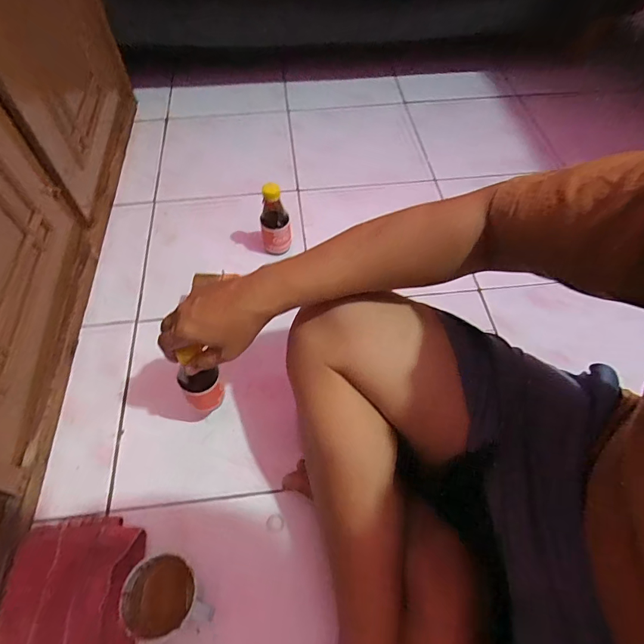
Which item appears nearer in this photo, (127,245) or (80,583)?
(80,583)

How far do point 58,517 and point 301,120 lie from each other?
960 millimetres

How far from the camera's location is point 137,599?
436 millimetres

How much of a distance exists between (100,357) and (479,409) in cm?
57.6

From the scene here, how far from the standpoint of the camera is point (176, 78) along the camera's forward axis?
1.15m

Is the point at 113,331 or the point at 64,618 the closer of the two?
the point at 64,618

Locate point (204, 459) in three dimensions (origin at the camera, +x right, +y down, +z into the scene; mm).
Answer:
(-164, 193, 576)

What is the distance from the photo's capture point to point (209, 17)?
1.05 metres

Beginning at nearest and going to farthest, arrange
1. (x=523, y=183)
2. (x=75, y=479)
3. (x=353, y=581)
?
(x=523, y=183) < (x=353, y=581) < (x=75, y=479)

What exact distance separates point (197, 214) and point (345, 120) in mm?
479

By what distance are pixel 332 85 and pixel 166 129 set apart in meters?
0.44

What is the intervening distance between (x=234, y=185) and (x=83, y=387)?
1.652ft

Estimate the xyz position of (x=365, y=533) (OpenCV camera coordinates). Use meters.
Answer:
(0.044, 0.218, 0.422)

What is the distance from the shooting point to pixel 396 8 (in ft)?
3.21

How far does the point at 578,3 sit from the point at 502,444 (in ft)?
3.74

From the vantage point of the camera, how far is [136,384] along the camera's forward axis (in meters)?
0.64

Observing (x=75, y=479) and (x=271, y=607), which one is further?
(x=75, y=479)

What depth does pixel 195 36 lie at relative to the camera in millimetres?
1057

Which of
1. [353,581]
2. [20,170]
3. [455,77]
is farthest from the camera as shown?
[455,77]

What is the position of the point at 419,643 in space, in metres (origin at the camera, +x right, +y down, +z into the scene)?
(0.089, 0.294, 0.375)

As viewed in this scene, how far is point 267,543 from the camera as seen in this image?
519 mm

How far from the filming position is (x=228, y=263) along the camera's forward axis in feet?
2.59

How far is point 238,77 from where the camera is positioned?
1184mm
